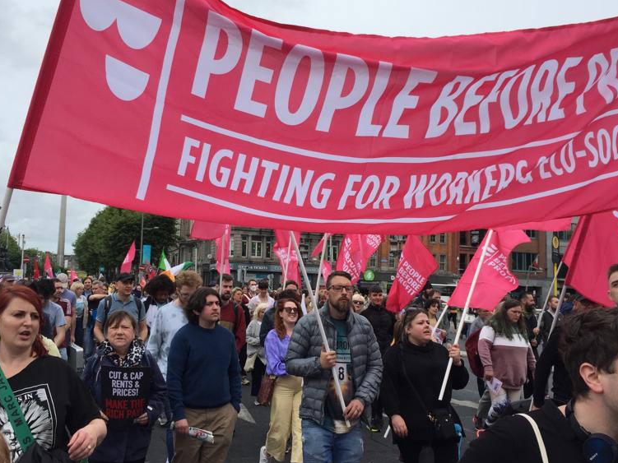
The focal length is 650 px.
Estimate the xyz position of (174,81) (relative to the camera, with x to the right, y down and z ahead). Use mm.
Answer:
(-674, -757, 3243)

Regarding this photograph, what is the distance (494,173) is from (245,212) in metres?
1.54

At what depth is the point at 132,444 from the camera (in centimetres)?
436

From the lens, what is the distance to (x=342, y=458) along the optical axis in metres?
4.54

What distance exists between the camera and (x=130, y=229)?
75.0 metres

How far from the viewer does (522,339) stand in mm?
7429

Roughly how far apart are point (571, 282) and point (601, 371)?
12.2 ft

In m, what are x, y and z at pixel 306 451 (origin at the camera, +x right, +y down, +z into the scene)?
(-0.02, 1.51, 4.51)

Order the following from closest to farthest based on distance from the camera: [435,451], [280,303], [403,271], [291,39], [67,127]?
[67,127] → [291,39] → [435,451] → [280,303] → [403,271]

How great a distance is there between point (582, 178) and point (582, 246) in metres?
1.65

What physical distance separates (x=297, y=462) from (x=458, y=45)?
13.8 feet

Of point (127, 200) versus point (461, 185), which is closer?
point (127, 200)

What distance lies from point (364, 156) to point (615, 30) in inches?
73.7

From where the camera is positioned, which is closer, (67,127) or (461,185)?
(67,127)

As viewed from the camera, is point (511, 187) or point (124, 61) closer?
point (124, 61)

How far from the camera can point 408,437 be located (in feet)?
15.6

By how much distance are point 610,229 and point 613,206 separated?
5.00 feet

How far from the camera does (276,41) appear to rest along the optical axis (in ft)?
11.4

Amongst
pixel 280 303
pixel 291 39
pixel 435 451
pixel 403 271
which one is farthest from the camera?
pixel 403 271

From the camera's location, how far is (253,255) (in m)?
71.6

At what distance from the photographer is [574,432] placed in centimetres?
192

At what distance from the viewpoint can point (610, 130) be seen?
4.02 m

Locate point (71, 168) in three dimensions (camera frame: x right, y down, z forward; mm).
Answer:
(-1083, -289, 2949)
